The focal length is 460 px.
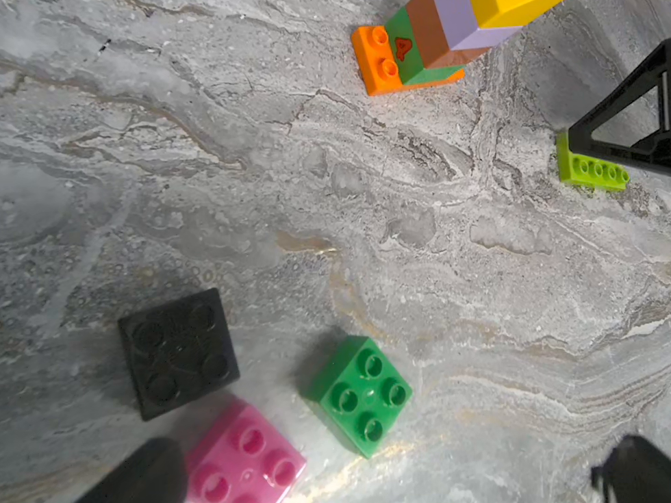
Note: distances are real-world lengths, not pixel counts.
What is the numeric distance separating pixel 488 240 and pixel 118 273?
182 millimetres

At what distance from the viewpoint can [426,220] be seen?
238 mm

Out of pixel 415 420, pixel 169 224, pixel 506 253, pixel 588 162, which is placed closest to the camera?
pixel 169 224

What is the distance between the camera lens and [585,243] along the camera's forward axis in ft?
0.96

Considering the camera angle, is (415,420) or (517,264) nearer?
(415,420)

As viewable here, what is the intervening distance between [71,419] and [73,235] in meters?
0.06

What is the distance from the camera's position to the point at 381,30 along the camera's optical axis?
0.22 metres

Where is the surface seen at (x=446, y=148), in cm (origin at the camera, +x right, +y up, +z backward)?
(6.3, 5.5, -24.9)

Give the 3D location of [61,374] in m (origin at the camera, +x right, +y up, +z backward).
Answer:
(-0.088, -0.037, -0.170)

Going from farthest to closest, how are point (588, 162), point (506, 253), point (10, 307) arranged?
point (588, 162)
point (506, 253)
point (10, 307)

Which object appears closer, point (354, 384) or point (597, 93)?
point (354, 384)

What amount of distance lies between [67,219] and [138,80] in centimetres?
5.6

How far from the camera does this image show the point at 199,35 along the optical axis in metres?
0.20

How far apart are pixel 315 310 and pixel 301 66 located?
107 mm

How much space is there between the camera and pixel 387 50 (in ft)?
0.74

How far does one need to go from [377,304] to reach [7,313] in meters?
0.14

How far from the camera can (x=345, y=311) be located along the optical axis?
21.4cm

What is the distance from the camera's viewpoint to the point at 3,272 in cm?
16.5

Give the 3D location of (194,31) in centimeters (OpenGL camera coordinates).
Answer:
(-5.8, 8.8, -19.6)

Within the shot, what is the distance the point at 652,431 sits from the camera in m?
0.30

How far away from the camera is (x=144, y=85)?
0.612 feet

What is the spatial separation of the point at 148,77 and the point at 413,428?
0.603 ft

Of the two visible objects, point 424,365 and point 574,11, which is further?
point 574,11
